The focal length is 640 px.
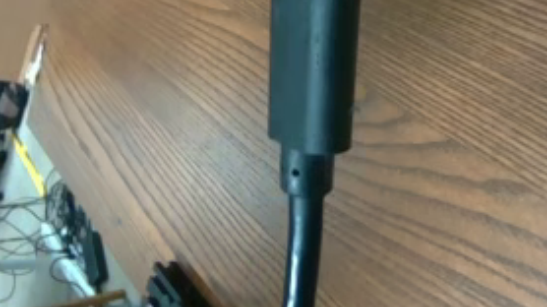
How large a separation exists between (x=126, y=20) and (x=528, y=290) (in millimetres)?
475

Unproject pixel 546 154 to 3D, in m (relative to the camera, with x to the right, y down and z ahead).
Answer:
(0.126, 0.000, 0.289)

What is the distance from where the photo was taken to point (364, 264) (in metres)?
0.370

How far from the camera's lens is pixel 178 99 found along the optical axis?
55.0 centimetres

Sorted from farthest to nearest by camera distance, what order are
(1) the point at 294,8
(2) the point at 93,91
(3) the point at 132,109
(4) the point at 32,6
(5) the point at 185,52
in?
(4) the point at 32,6 → (2) the point at 93,91 → (3) the point at 132,109 → (5) the point at 185,52 → (1) the point at 294,8

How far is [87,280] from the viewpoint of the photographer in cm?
302.2

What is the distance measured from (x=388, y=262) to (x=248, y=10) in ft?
0.728

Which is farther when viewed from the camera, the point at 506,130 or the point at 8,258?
the point at 8,258

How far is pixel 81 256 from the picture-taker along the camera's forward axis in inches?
121.25

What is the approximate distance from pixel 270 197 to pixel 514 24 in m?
0.202

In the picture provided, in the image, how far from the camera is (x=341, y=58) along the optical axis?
0.269ft

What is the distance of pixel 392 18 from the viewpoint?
367mm

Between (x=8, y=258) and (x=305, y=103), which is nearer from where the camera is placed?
(x=305, y=103)

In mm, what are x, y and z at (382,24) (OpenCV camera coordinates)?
(64, -75, 372)

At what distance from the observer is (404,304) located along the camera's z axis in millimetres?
346

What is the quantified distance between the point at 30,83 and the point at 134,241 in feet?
1.203

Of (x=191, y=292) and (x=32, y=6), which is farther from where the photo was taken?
(x=32, y=6)

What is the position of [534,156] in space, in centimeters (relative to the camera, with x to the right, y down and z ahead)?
(12.2, 0.1, 29.3)

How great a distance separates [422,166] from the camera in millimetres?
343

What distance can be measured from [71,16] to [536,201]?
0.614 meters

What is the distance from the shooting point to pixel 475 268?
0.313 meters

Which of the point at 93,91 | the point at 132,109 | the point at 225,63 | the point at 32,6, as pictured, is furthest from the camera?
the point at 32,6

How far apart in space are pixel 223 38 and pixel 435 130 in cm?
21.9
